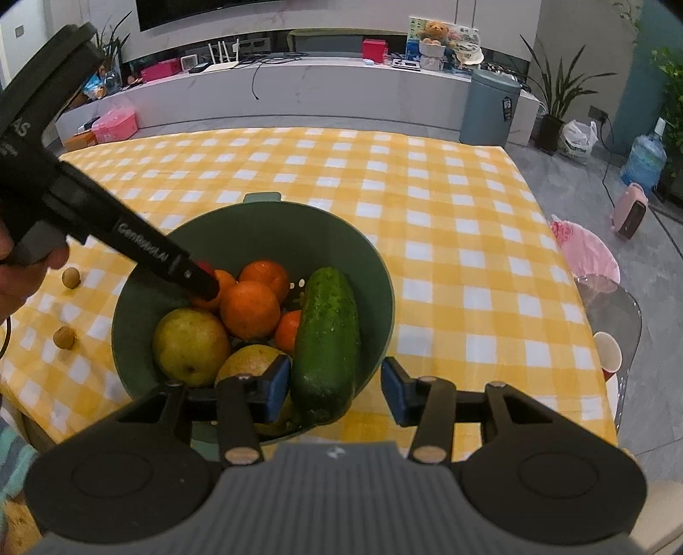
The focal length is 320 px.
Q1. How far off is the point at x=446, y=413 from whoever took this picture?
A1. About 2.9 inches

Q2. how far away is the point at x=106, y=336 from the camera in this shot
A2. About 10.3 inches

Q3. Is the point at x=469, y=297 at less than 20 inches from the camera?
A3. Yes

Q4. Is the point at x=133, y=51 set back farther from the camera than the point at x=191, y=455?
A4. Yes

